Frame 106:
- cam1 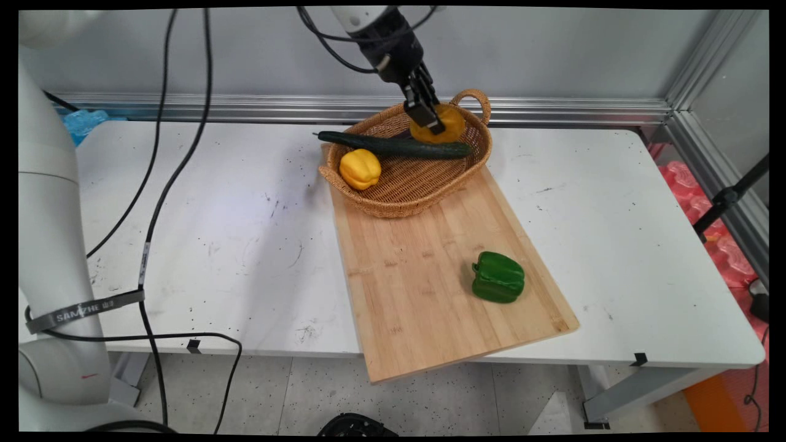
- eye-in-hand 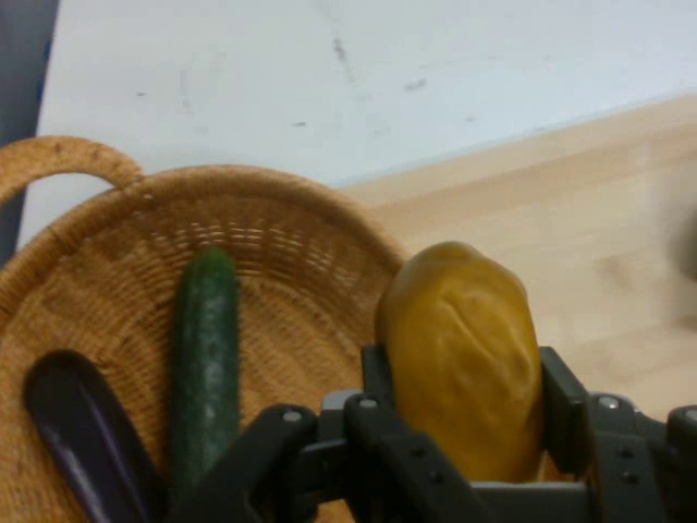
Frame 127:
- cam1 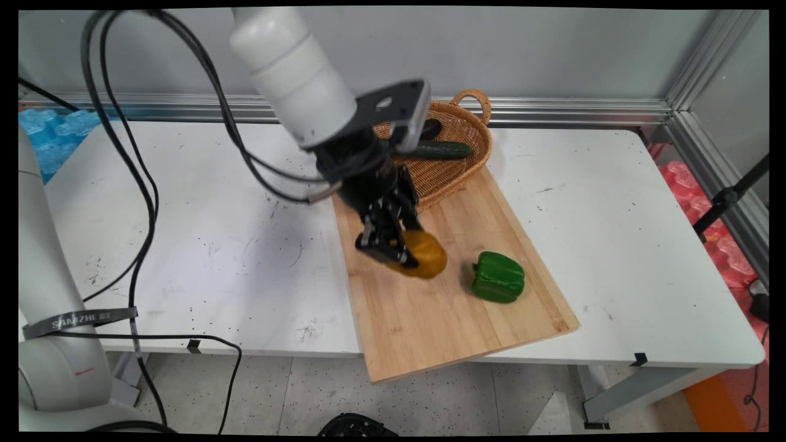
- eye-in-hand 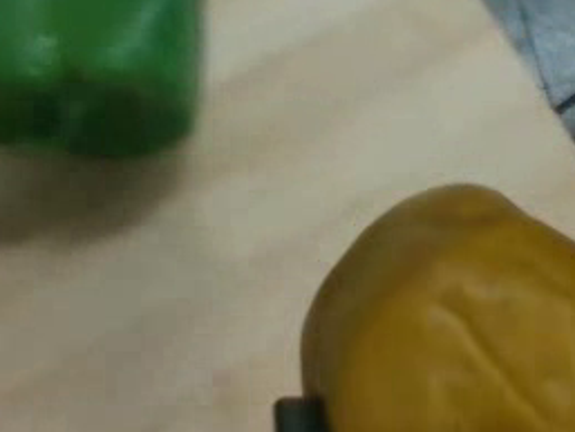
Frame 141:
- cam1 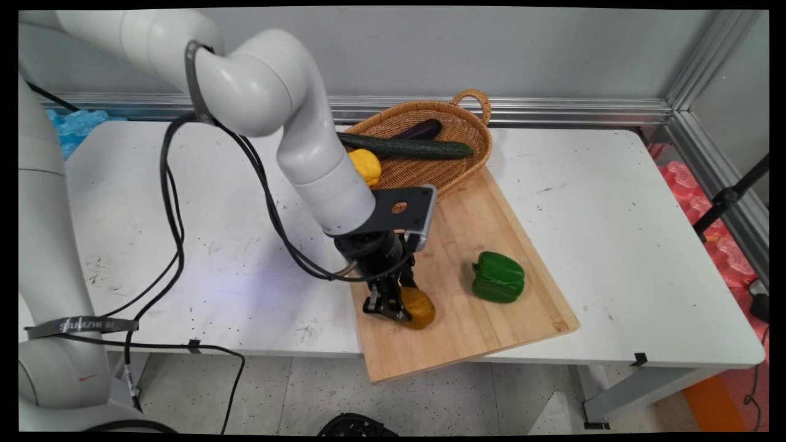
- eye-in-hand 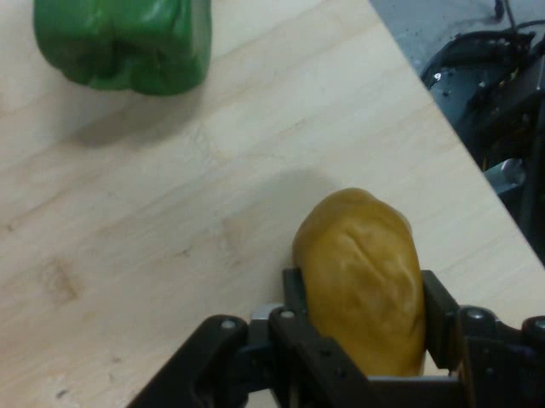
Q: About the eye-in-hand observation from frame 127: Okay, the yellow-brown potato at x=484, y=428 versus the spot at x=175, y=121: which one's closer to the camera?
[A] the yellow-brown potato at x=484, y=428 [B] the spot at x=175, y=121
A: A
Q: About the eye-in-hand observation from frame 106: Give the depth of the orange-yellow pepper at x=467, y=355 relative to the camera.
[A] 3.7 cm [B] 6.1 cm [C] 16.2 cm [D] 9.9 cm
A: C
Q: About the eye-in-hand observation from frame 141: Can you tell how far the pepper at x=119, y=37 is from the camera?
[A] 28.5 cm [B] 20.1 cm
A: B
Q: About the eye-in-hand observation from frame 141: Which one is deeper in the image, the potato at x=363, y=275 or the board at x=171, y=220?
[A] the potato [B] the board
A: B
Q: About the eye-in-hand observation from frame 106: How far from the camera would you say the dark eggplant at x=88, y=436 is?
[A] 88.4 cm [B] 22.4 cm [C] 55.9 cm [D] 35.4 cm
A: D
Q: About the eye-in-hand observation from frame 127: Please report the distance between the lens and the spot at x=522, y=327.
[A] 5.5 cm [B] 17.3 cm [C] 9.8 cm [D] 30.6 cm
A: B
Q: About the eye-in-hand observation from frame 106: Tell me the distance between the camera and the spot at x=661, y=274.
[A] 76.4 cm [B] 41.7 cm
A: B
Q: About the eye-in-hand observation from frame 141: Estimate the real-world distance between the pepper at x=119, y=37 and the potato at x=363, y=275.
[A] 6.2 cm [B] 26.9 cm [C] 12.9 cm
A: C
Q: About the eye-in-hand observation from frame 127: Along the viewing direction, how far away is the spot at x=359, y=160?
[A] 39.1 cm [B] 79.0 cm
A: A
